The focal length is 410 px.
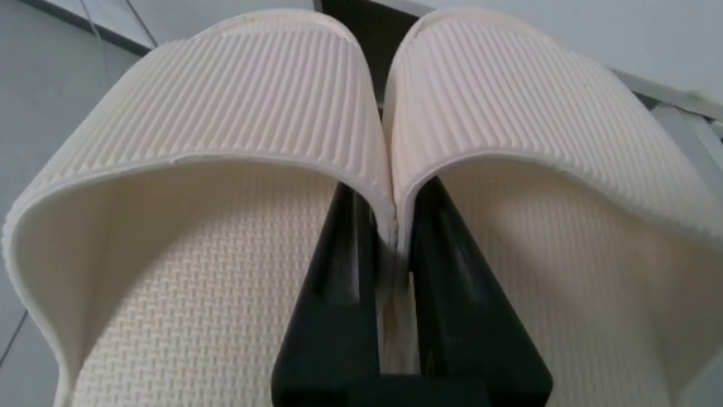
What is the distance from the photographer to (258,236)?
173mm

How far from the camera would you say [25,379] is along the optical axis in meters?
1.097

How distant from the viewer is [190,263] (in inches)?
6.48

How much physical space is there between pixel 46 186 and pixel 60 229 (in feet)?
0.090

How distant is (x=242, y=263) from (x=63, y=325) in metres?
0.065

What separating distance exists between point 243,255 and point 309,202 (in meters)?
0.037

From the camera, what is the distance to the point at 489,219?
16.1 centimetres

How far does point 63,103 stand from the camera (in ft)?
4.885

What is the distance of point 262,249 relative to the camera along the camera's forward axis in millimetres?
169

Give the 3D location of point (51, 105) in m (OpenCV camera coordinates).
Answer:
(-1.140, -0.360, 1.482)

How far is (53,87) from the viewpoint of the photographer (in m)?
1.510

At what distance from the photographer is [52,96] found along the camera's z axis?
1497 mm

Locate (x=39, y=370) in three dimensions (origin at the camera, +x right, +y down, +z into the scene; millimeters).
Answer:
(-872, 455, 1103)

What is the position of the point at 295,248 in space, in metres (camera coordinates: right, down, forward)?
(-0.028, 0.019, 0.171)

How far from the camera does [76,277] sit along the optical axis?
152mm

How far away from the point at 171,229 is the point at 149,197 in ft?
0.052

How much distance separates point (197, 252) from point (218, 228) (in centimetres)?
1.3
